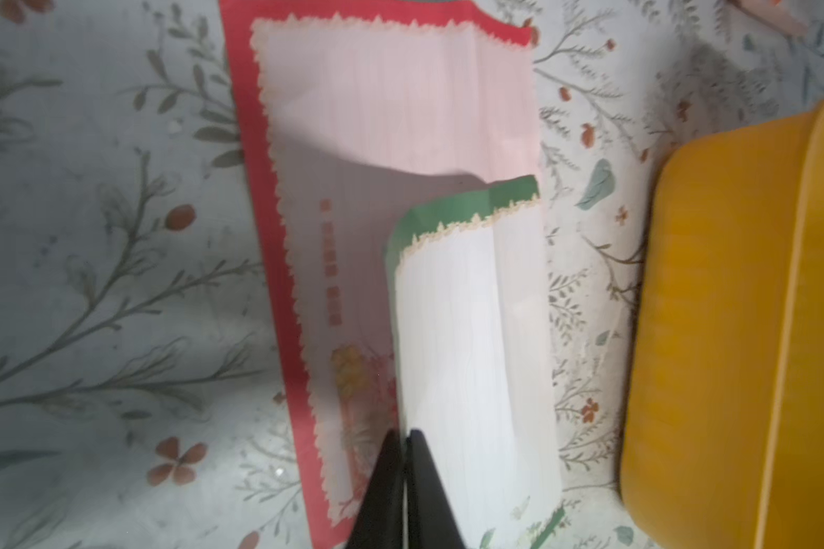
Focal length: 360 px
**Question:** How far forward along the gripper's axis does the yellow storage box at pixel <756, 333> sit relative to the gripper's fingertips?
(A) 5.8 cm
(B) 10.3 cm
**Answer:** (A) 5.8 cm

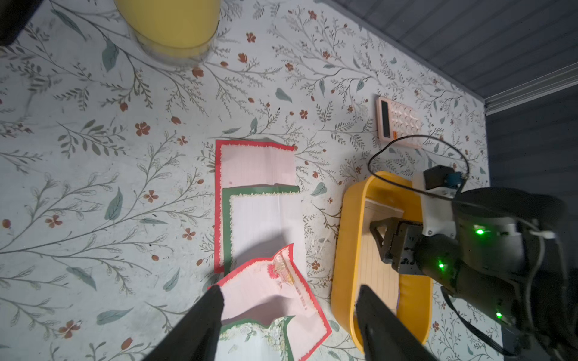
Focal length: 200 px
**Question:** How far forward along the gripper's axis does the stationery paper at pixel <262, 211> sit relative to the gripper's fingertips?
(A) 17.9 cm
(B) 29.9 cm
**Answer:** (A) 17.9 cm

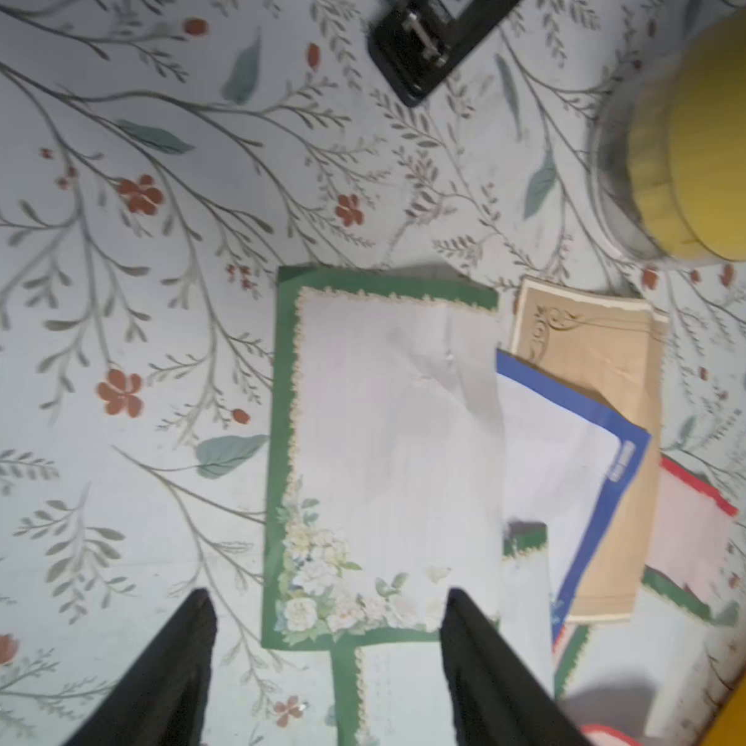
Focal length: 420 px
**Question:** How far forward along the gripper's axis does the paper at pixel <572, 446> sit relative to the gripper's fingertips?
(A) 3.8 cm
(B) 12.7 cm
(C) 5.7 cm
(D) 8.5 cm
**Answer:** (B) 12.7 cm

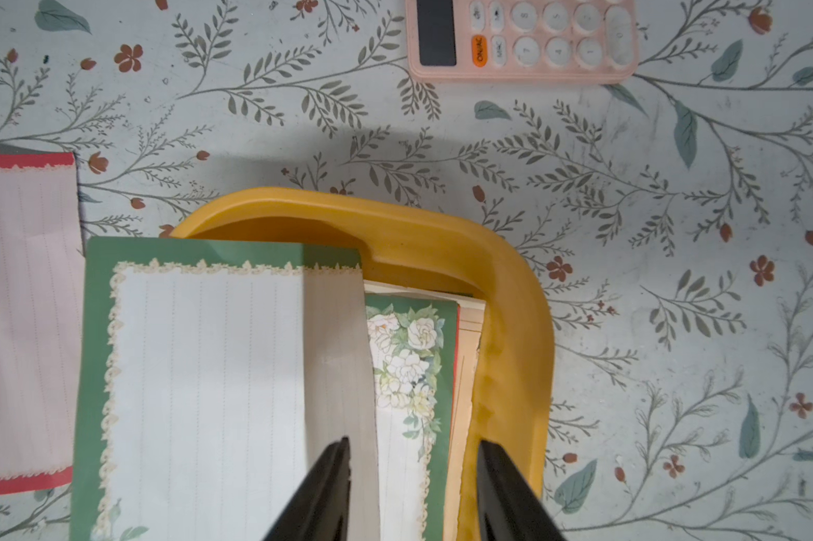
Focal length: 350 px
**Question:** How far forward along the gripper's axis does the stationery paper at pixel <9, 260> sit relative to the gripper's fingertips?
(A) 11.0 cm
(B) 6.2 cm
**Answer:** (A) 11.0 cm

